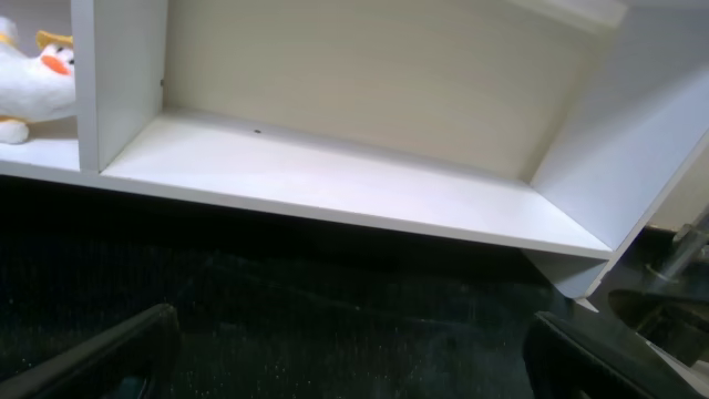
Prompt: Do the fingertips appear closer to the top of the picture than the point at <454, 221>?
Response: no

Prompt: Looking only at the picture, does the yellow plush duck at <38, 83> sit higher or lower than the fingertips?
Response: higher

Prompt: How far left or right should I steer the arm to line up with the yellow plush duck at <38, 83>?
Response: 24.7 cm to the left

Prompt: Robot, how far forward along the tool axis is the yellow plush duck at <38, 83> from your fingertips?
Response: 18.9 cm

